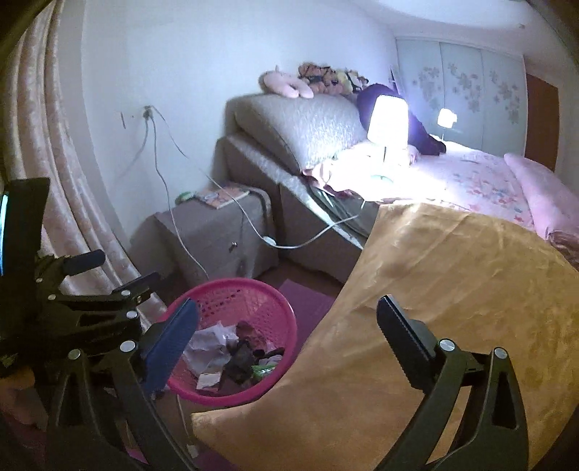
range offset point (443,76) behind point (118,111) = 1.418 m.
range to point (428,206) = 0.362 m.
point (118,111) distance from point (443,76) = 3.869 m.
